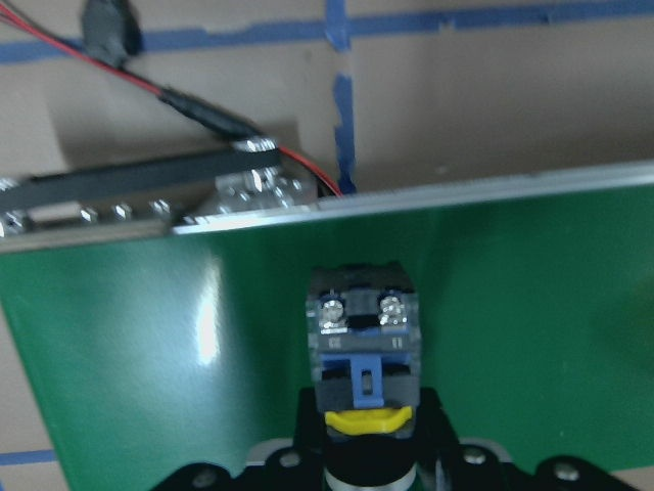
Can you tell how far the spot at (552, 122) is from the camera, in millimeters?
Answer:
About 249mm
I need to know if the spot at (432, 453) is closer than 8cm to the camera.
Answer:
No
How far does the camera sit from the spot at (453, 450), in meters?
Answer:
About 0.116m
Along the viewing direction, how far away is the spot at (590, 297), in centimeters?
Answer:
About 20.2cm
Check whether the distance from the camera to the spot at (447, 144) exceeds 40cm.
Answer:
No
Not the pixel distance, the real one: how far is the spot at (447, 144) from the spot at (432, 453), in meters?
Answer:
About 0.169m
